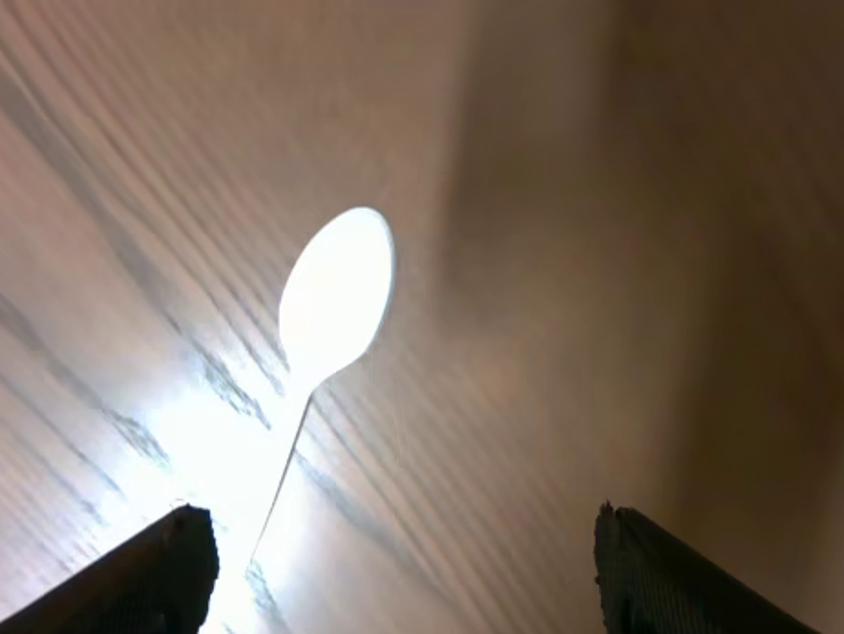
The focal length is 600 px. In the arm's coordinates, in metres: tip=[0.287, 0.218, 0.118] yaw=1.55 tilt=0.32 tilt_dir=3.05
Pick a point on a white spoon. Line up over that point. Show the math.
White spoon: pixel (335, 295)
Spot straight below the gripper: (388, 371)
Offset right in the image ≈ -0.021 m
Offset up in the image ≈ 0.030 m
Image right, in the arm's axes = (cos(yaw), sin(yaw)) = (cos(1.55), sin(1.55)) = (0.021, 1.000)
Image up, in the arm's axes = (-sin(yaw), cos(yaw)) = (-1.000, 0.021)
Move = offset right × image right + offset up × image up = -0.021 × (0.021, 1.000) + 0.030 × (-1.000, 0.021) = (-0.030, -0.020) m
Goal = tip + move = (0.287, 0.218) + (-0.030, -0.020) = (0.257, 0.198) m
Length of the move = √((-0.030)² + (-0.020)²) = 0.036 m
Already lined up (within 0.02 m)? 0.036 ≥ 0.02, so no
